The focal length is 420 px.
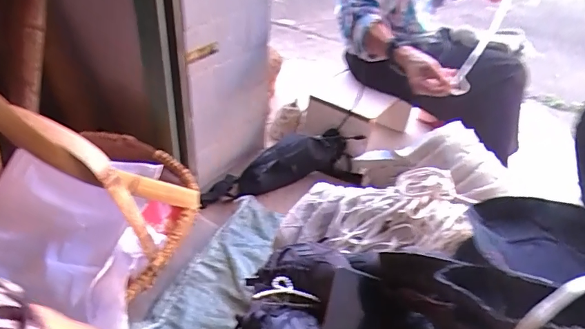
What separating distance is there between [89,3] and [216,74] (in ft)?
0.976

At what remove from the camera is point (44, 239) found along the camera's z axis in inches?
30.81

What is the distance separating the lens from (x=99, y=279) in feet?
2.238

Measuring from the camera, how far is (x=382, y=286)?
26.84 inches

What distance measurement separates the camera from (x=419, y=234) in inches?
33.59

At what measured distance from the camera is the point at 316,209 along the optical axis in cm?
93.1

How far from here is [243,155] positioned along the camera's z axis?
1212 mm

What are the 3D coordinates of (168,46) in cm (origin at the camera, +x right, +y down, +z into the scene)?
(-23.8, -22.6, 81.9)

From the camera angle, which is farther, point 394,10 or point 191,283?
point 394,10

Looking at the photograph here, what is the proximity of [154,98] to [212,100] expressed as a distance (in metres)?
0.196

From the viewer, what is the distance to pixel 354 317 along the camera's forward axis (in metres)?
0.721

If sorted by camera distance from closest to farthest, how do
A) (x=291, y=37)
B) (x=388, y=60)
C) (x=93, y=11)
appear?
(x=93, y=11) → (x=388, y=60) → (x=291, y=37)

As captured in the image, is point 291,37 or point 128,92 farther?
point 291,37

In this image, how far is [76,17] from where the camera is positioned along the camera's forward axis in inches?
35.78

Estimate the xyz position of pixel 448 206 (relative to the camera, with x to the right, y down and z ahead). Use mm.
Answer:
(322, 86, 871)

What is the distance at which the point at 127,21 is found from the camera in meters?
0.823

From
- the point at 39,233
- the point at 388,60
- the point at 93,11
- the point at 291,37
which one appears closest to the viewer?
the point at 39,233

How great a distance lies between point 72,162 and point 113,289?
22.5 cm

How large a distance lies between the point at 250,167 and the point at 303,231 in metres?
0.303

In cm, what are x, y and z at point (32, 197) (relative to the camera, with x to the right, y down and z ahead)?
(-48.8, 6.2, 79.8)

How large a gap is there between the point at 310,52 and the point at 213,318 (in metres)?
1.418

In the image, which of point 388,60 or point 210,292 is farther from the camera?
point 388,60

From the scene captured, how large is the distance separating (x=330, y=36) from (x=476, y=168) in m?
1.379
